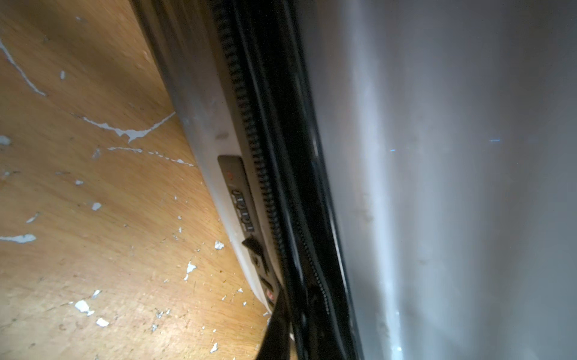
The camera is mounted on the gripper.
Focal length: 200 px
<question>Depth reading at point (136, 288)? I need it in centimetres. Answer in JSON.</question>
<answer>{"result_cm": 14.0}</answer>
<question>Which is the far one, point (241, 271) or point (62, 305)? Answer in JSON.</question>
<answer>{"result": "point (241, 271)"}</answer>
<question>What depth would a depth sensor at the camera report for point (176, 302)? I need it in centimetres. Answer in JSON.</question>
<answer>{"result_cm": 15.8}</answer>
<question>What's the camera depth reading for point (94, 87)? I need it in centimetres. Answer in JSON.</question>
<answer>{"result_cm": 11.7}</answer>
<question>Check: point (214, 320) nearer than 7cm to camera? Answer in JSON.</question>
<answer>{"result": false}</answer>
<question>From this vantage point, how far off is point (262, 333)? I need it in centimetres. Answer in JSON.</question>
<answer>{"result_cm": 22.0}</answer>
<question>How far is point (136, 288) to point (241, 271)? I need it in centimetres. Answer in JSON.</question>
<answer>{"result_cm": 8.2}</answer>
